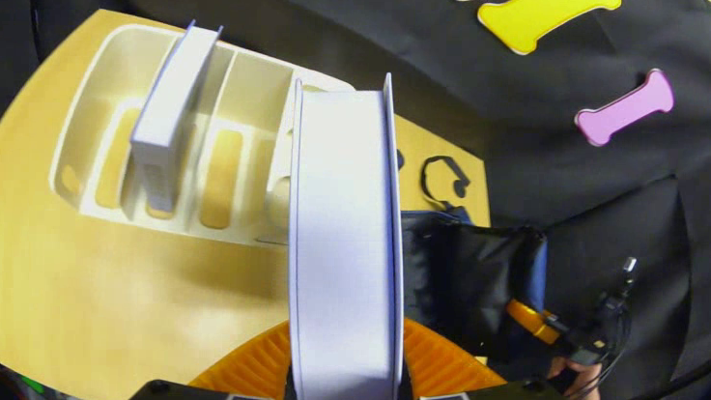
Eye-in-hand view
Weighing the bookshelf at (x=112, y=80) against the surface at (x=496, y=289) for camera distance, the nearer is the bookshelf at (x=112, y=80).
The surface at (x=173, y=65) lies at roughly 210 millimeters from the camera.
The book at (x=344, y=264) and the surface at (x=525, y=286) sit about 403 millimeters from each other.
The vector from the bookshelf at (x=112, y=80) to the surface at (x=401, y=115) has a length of 589 millimeters.
